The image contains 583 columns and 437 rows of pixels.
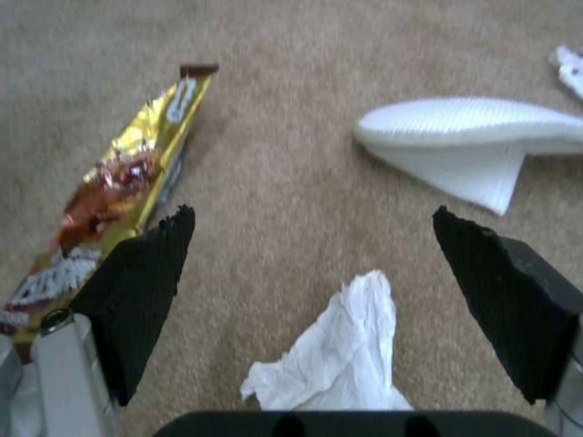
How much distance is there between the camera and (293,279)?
21.3cm

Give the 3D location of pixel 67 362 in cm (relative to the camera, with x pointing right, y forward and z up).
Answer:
(-4.7, 6.0, -2.2)

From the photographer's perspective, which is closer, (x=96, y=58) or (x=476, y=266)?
(x=476, y=266)

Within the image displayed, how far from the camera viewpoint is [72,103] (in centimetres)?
28.9

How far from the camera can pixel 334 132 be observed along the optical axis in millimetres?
291

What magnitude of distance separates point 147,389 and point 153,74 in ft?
0.832

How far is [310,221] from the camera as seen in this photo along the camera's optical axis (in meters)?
0.238

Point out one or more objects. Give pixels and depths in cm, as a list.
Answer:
- gold wrapper (121,182): 22.8 cm
- crumpled tissue (333,352): 17.4 cm

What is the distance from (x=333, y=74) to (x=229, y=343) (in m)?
0.255

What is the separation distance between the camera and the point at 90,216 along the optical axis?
0.208m

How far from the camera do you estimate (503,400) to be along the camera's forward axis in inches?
6.98

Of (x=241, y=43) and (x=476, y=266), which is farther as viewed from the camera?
(x=241, y=43)

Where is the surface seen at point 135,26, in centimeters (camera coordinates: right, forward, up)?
(-19.9, 36.9, 18.5)

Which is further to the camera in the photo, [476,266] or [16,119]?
[16,119]

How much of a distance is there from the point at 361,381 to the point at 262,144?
0.584ft

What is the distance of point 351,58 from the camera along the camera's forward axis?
1.182 ft

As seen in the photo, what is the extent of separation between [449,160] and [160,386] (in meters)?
0.247

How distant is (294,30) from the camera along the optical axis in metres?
0.386
